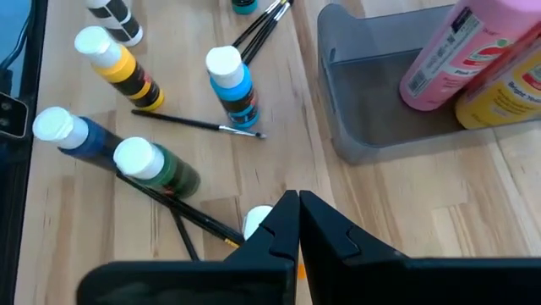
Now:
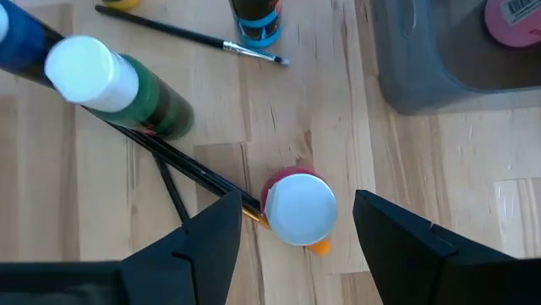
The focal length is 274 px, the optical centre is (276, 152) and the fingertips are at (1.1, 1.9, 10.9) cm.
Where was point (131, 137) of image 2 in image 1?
[154, 198]
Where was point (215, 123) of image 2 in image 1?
[215, 183]
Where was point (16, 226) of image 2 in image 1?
[67, 273]
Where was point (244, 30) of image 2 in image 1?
[233, 118]
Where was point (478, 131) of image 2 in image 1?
[411, 173]
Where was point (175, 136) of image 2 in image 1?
[186, 195]
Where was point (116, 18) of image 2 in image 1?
[145, 116]
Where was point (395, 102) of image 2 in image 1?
[344, 157]
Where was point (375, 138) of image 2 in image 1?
[334, 184]
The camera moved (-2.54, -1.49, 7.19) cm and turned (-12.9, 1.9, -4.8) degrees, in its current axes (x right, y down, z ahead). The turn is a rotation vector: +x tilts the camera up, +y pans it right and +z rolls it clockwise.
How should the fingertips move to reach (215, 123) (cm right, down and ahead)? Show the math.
Match in image 1: (215, 183)
Lens distortion: small, but the point shifts too little to triangulate reliably
Depth ≈ 20.5 cm
Right of the camera = (x - centre x) · depth / focal length = (215 - 276) · 20.5 / 274 = -4.6 cm
Down from the camera = (y - centre y) · depth / focal length = (123 - 152) · 20.5 / 274 = -2.2 cm
Offset = (right, down, depth) - fingertips = (-4.6, -2.2, 20.5) - (1.1, 1.9, 10.9) = (-5.7, -4.1, 9.6) cm
Would closing now pinch that exact spot? no
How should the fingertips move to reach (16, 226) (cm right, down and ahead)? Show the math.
Match in image 1: (67, 273)
Lens distortion: small
With the camera's turn undone = (67, 273) rotated by (12.9, -1.9, 4.8) degrees = (60, 190)
Disparity in x = 60 - 16 = 44 px
Pixels from centre = 60 - 276 = -216 px
Depth = (focal length · move right - pixels from centre · move ahead) / disparity = (274 · (-2.54) - (-216) · 7.19) / 44 = (-695.96 - (-1553.04)) / 44 = 857.08 / 44 = 19.5 cm
Right of the camera ≈ -18.7 cm
Down from the camera ≈ 5.3 cm
Offset = (right, down, depth) - fingertips = (-18.7, 5.3, 19.5) - (1.1, 1.9, 10.9) = (-19.8, 3.4, 8.6) cm
Would closing now pinch that exact spot? no
